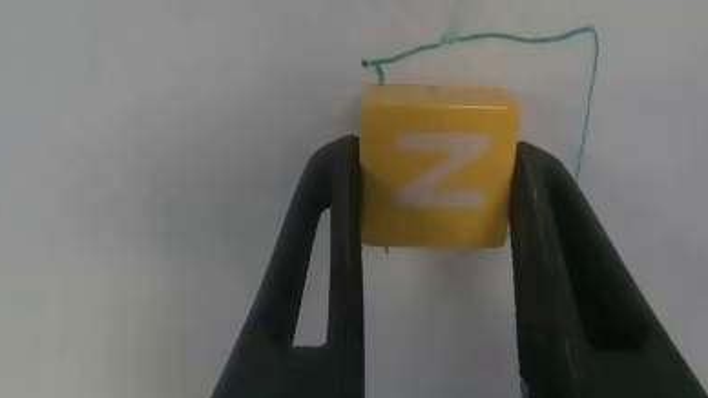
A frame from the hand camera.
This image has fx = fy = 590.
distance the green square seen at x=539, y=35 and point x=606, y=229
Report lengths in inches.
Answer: 2.1 inches
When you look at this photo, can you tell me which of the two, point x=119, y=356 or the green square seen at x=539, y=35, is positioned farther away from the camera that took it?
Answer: Point x=119, y=356
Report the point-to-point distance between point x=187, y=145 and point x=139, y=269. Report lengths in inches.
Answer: 1.4 inches
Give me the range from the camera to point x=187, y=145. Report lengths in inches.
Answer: 5.3 inches
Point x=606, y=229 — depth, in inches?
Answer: 5.7 inches
